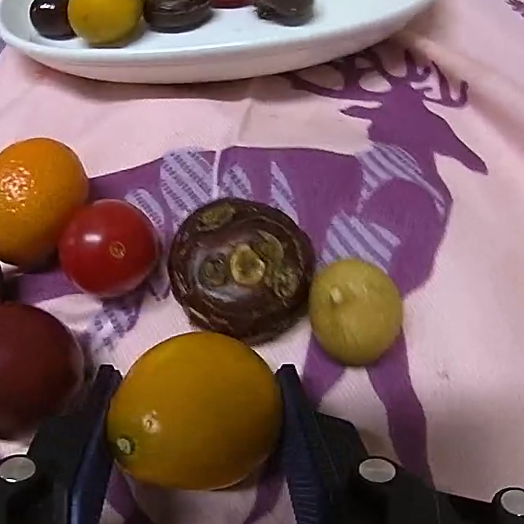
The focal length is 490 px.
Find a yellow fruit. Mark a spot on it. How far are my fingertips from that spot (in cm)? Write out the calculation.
Where the fingertips would meet: pixel (202, 390), depth: about 12.9 cm
Yellow fruit: pixel (197, 407), depth: about 9.3 cm
Forward = object depth - fingertip depth = 9.3 - 12.9 = -3.6 cm
Right of the fingertips: about -0.1 cm
Down from the fingertips: about -0.7 cm
Distance = sqrt(forward^2 + right^2 + down^2) = sqrt((-3.6)^2 + (-0.1)^2 + (-0.7)^2) = 3.7 cm
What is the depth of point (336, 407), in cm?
12.1
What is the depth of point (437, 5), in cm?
22.5
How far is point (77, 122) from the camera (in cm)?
19.7
